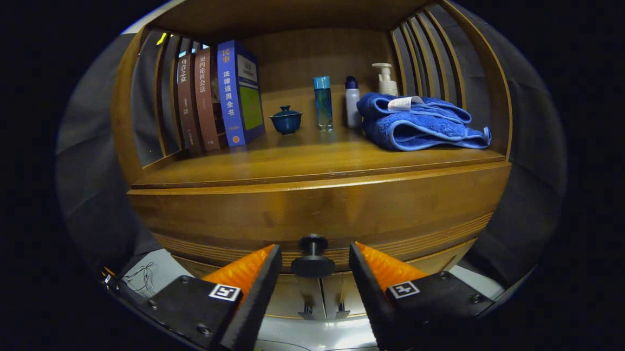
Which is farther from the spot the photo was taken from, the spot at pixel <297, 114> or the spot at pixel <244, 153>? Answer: The spot at pixel <297, 114>
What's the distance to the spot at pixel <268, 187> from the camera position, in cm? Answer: Around 13.8 centimetres
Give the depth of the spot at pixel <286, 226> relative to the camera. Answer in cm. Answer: Around 14.3 centimetres
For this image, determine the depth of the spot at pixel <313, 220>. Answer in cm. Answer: Around 14.0 centimetres
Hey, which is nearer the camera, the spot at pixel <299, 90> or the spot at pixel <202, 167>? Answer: The spot at pixel <202, 167>
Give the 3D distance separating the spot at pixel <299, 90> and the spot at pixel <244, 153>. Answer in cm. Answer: Around 30.1 centimetres
